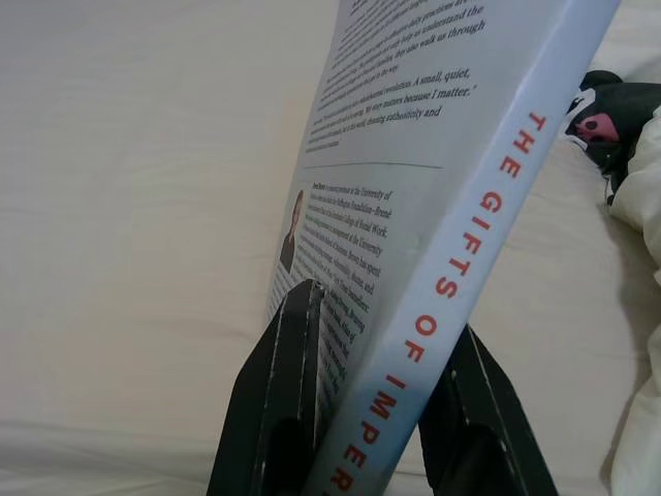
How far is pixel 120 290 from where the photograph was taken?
261mm

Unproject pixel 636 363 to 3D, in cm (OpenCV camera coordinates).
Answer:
(18.0, 6.8, 24.6)

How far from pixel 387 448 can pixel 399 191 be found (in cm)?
4.9

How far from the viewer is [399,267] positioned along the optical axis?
0.074 m

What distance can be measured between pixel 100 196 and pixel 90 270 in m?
0.074

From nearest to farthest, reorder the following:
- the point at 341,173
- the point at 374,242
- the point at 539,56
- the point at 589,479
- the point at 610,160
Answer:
the point at 539,56 < the point at 374,242 < the point at 341,173 < the point at 589,479 < the point at 610,160

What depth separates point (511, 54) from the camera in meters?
0.071

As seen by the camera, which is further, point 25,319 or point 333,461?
point 25,319

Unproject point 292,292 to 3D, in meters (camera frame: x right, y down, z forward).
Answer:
(-0.009, 0.011, 0.103)

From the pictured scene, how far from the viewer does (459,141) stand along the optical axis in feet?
0.243

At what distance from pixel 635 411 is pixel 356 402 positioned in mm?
236

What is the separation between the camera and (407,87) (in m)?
0.102

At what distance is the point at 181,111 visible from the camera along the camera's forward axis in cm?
40.6

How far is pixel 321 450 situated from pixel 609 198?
37.2cm

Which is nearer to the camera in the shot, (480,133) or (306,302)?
(480,133)

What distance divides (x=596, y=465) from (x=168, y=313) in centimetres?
24.5

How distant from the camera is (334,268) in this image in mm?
109

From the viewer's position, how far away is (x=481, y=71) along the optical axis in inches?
3.01

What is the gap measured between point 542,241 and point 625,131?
0.530 feet

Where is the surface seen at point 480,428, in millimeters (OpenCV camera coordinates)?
(22, 27, 62)

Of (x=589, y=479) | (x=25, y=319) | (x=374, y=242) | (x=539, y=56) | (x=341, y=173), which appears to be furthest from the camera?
(x=25, y=319)

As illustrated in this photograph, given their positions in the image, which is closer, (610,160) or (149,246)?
(149,246)

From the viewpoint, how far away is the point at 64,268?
271 mm
